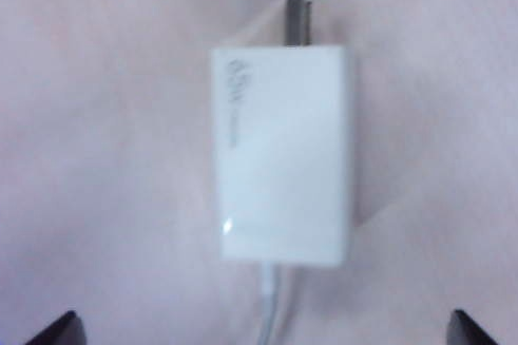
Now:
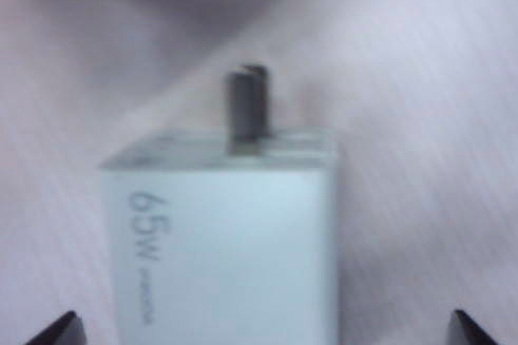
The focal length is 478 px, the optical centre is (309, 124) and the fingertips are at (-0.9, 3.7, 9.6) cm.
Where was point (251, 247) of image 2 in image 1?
[297, 95]
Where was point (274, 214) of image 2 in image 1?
[312, 73]
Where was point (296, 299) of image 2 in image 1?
[322, 128]
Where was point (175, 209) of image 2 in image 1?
[253, 71]
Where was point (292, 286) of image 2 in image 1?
[320, 120]
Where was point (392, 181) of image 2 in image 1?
[394, 86]
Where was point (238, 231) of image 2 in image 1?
[290, 84]
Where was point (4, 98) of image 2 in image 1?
[148, 29]
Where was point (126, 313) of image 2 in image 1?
[219, 141]
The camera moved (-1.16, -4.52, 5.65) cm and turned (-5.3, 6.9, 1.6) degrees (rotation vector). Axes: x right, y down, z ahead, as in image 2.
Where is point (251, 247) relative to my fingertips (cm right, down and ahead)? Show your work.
In image 1: (297, 95)
Lens distortion: small
Without the rotation = (297, 95) rotated by (5.3, -6.9, -1.6) degrees = (237, 51)
Disparity in y = 51 - 247 = -196 px
Pixels from centre = 51 - 124 = -73 px
Depth = (focal length * move down - pixels from centre * move ahead) / disparity = (478 * (-4.52) - (-73) * 5.65) / (-196) = (-2160.56 - (-412.45)) / (-196) = -1748.11 / (-196) = 8.9 cm
Right of the camera = (x - centre x) * depth / focal length = (251 - 309) * 8.9 / 478 = -1.1 cm
Down from the camera = (y - centre y) * depth / focal length = (247 - 124) * 8.9 / 478 = 2.3 cm
From the fingertips = (right, down, depth) - fingertips = (-1.1, 2.3, 8.9) - (-0.9, 3.7, 9.6) = (-0.2, -1.4, -0.7) cm
Between the fingers? maybe
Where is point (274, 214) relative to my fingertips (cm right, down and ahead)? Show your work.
In image 1: (312, 73)
Lens distortion: small
Without the rotation = (312, 73) rotated by (5.3, -6.9, -1.6) degrees = (252, 28)
Disparity in y = 28 - 214 = -186 px
Pixels from centre = 28 - 124 = -96 px
Depth = (focal length * move down - pixels from centre * move ahead) / disparity = (478 * (-4.52) - (-96) * 5.65) / (-186) = (-2160.56 - (-542.4)) / (-186) = -1618.16 / (-186) = 8.7 cm
Right of the camera = (x - centre x) * depth / focal length = (274 - 309) * 8.7 / 478 = -0.6 cm
Down from the camera = (y - centre y) * depth / focal length = (214 - 124) * 8.7 / 478 = 1.6 cm
From the fingertips = (right, down, depth) - fingertips = (-0.6, 1.6, 8.7) - (-0.9, 3.7, 9.6) = (0.3, -2.1, -0.9) cm
Between the fingers? no
